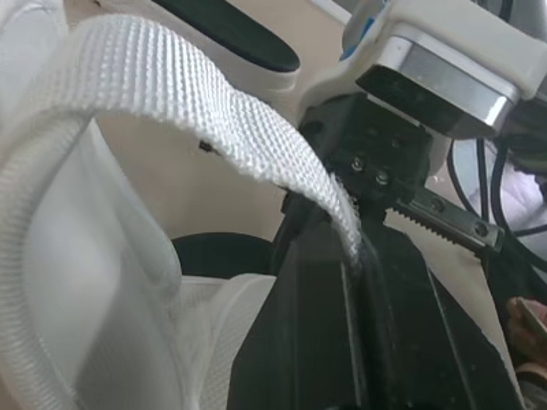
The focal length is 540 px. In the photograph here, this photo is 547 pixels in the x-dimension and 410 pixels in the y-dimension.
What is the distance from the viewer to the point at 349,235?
79mm

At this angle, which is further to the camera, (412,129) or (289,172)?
(412,129)

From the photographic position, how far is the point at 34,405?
6.3 centimetres

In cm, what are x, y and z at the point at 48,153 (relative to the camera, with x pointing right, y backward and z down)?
(-2.6, -6.3, -0.6)

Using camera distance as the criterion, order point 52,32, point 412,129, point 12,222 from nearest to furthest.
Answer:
1. point 12,222
2. point 52,32
3. point 412,129

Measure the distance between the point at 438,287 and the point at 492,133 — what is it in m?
0.104

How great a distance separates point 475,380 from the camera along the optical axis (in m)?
0.059

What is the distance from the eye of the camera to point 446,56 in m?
0.151

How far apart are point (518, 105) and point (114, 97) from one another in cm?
13.7

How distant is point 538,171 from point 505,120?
0.175 meters

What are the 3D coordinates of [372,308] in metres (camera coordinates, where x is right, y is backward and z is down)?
(0.012, -0.067, 0.013)

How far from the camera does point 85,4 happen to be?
14.06 inches

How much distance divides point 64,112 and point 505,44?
0.128 metres

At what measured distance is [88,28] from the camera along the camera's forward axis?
0.069 metres

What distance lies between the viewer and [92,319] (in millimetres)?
81

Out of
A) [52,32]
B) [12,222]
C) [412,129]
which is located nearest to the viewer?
[12,222]

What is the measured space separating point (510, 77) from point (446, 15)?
0.025 metres

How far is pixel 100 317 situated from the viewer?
8.5cm

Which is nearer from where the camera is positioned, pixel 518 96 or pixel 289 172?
pixel 289 172

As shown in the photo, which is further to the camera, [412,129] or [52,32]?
[412,129]

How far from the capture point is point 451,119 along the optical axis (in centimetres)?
16.5

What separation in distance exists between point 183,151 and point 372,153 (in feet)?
0.439

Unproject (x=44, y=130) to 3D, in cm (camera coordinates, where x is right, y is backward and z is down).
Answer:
(-2.6, -6.3, -0.8)
